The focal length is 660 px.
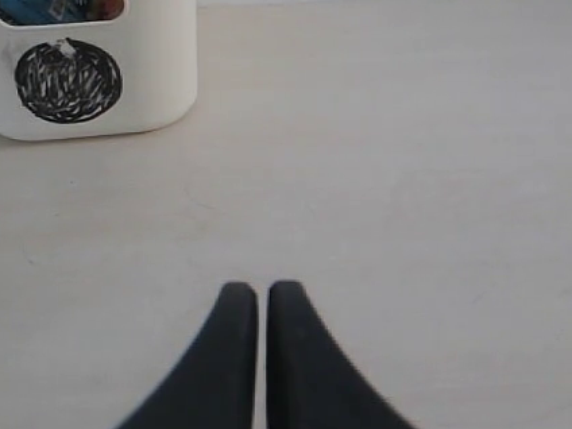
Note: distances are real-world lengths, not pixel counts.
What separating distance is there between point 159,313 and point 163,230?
0.07 meters

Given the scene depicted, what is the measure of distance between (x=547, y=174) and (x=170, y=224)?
0.803 feet

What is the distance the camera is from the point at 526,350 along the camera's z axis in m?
0.33

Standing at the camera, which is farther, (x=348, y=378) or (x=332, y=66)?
(x=332, y=66)

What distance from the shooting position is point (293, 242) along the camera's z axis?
0.39m

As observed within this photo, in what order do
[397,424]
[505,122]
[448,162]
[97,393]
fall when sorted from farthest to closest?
[505,122]
[448,162]
[97,393]
[397,424]

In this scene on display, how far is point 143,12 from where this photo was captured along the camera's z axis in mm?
406

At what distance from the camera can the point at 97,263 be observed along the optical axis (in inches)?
14.81

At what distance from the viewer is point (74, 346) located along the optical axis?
334mm

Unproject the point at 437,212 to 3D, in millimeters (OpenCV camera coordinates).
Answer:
(92, -2, 410)

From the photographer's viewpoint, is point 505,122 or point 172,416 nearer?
point 172,416

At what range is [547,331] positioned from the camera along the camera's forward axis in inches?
13.48

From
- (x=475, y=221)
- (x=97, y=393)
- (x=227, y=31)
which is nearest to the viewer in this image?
(x=97, y=393)

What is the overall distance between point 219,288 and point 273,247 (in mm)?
42

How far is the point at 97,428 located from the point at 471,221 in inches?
9.28

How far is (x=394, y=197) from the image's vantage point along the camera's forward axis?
0.42 metres

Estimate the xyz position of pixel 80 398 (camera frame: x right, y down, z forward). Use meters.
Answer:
(-0.094, 0.083, 0.312)

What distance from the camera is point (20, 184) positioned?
431 millimetres

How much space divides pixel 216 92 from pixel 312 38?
126 millimetres

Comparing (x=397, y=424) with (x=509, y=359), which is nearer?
(x=397, y=424)

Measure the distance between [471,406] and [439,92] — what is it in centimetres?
28.1

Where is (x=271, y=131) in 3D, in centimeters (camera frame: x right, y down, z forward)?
(-1.0, -6.0, 47.8)

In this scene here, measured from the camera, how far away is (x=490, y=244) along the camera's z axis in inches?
15.29
